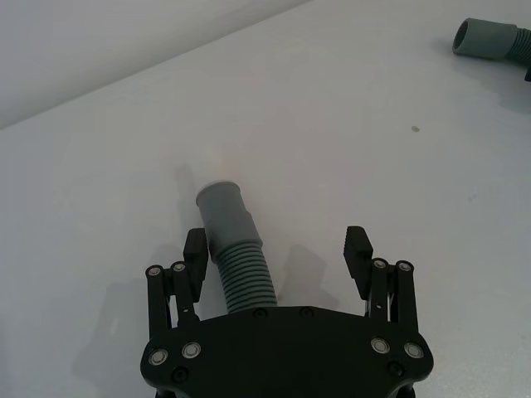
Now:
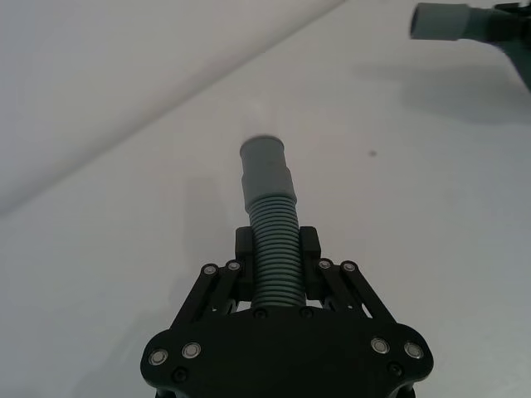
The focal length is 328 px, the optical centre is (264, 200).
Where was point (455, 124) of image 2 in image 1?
[499, 115]
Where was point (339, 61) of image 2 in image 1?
[386, 28]
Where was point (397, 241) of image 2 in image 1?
[435, 224]
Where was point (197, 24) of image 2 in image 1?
out of view
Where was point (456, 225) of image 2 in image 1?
[495, 217]
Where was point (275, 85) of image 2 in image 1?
[318, 41]
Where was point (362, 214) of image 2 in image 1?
[400, 190]
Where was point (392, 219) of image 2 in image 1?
[431, 200]
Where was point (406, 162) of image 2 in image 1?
[448, 144]
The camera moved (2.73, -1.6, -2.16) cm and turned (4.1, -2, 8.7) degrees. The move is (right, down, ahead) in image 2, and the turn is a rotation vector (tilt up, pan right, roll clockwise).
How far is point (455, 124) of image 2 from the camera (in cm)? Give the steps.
Match in image 1: (499, 115)
Lens distortion: small
Corrected for the turn = (499, 115) rotated by (-4.1, 2, -8.7) degrees = (498, 102)
Shift in x = 498 - 455 = 43 px
Pixels from centre = 498 - 264 = 234 px
Depth = (focal length × move right - pixels from centre × move ahead) / shift = (328 × 2.73 - 234 × (-2.16)) / 43 = (895.44 - (-505.44)) / 43 = 1400.88 / 43 = 32.6 cm
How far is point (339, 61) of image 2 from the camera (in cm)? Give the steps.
Match in image 1: (386, 28)
Lens distortion: small
Corrected for the turn = (386, 28) rotated by (-4.1, 2, -8.7) degrees = (369, 38)
Shift in x = 369 - 339 = 30 px
Pixels from centre = 369 - 264 = 105 px
Depth = (focal length × move right - pixels from centre × move ahead) / shift = (328 × 2.73 - 105 × (-2.16)) / 30 = (895.44 - (-226.8)) / 30 = 1122.24 / 30 = 37.4 cm
